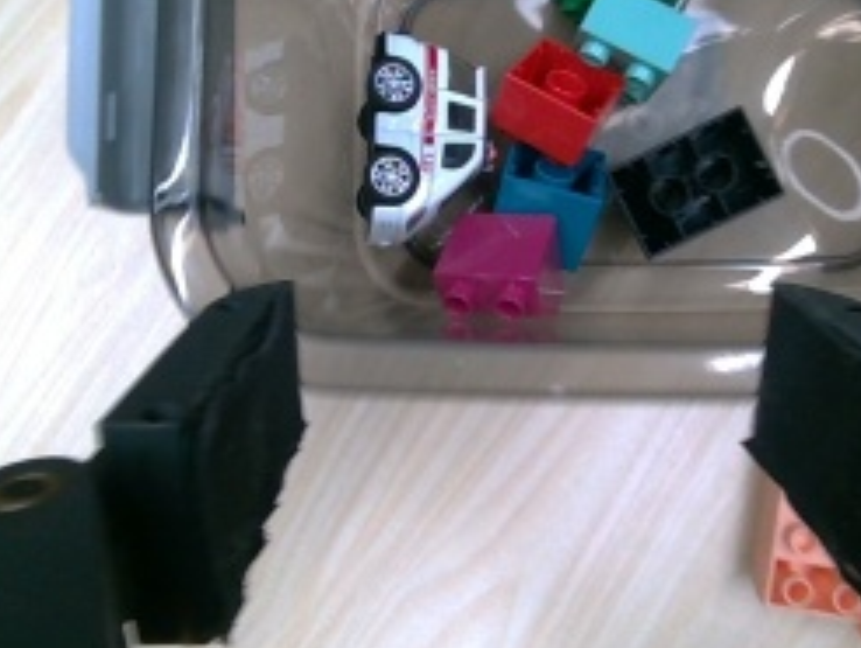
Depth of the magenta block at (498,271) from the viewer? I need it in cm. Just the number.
22.6
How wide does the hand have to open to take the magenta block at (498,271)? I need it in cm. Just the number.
3.7
